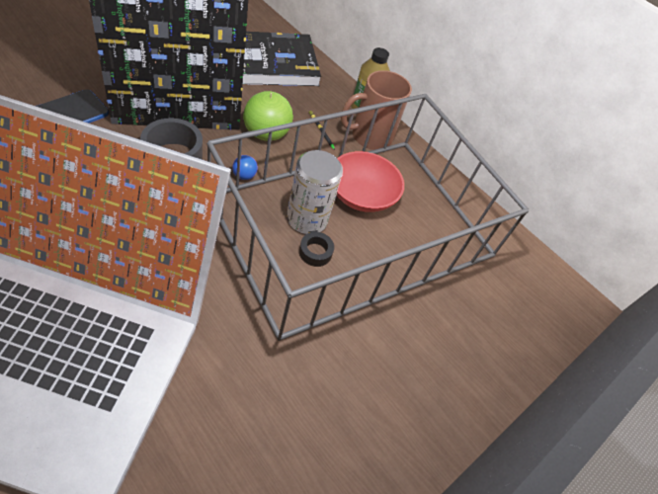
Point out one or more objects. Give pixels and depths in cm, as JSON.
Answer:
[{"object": "book", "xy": [280, 59], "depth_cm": 102.5}, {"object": "laptop", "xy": [55, 295], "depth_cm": 66.4}, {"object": "bowl", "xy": [369, 182], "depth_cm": 89.9}]

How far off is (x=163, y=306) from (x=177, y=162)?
0.645ft

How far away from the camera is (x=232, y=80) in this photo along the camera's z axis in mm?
834

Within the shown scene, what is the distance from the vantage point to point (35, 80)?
2.955 feet

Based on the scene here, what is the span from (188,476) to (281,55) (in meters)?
0.778

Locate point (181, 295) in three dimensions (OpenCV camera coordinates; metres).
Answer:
(-0.187, 0.062, 0.662)

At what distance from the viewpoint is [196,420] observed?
621 mm

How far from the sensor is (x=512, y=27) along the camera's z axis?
1.012 meters

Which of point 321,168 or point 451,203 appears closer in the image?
point 321,168

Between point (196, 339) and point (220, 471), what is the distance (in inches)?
6.53

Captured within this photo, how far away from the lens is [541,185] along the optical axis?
112.1 cm

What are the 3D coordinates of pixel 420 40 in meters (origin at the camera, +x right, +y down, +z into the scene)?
(0.205, -0.467, 1.189)

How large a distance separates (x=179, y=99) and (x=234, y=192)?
268 mm

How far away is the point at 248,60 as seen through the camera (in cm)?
100.6

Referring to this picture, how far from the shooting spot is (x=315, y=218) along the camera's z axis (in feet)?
2.557

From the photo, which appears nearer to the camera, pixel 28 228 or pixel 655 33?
pixel 28 228

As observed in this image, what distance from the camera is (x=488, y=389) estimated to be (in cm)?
71.8
